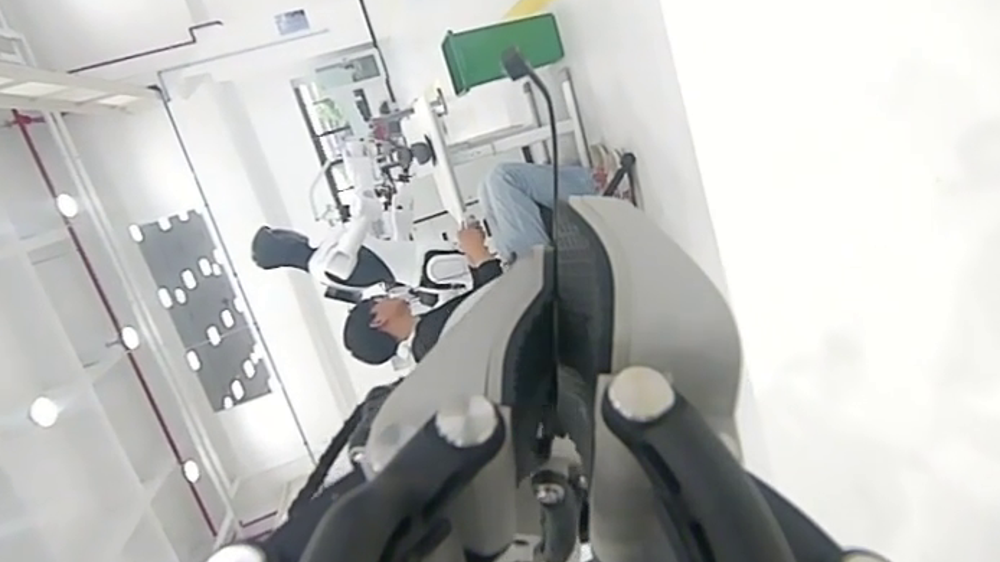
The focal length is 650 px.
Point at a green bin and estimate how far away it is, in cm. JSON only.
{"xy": [473, 54], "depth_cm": 246.2}
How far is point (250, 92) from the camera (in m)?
6.896
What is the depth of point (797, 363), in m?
0.406
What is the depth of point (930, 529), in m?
0.334
